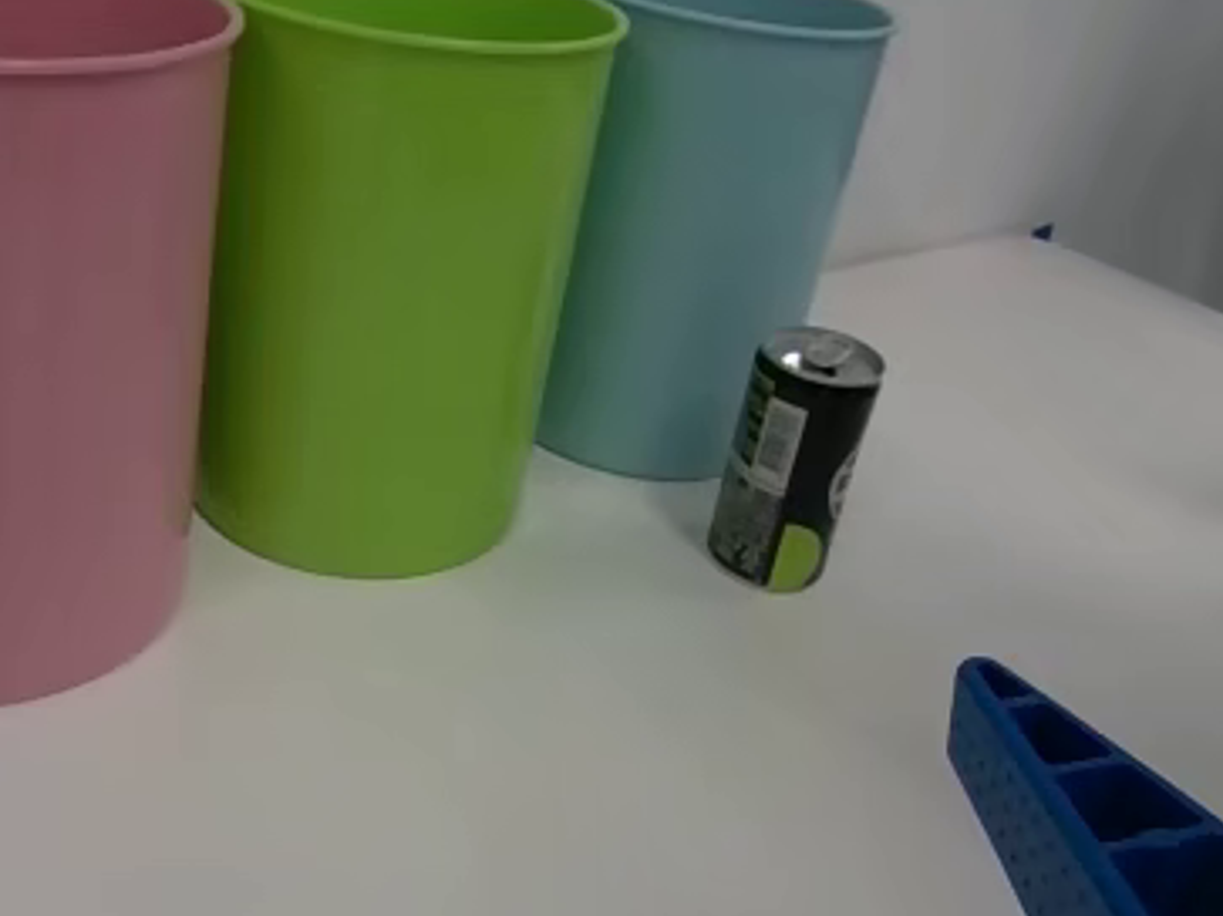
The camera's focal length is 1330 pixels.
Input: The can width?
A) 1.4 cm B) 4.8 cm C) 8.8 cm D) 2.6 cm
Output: B
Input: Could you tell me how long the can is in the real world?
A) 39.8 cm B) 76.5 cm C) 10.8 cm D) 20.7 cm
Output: C
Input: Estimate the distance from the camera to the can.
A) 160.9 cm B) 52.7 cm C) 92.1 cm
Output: B
